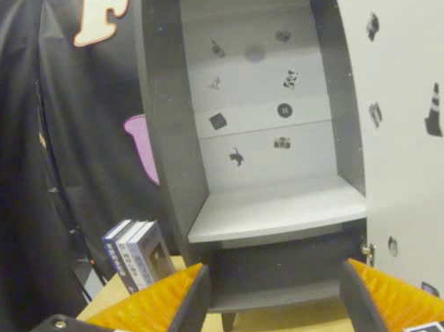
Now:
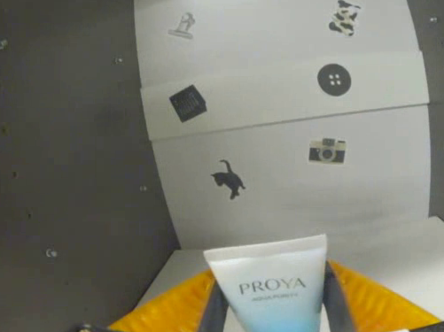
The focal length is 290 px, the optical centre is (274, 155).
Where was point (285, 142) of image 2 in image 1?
[263, 139]
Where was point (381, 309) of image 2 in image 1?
on the gripper
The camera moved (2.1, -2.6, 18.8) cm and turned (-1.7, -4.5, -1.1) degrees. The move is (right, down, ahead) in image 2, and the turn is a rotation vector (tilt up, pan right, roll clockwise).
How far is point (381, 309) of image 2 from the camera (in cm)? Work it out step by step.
In image 1: it moves with the camera, so can't triangulate
Depth by eye: about 9.0 cm
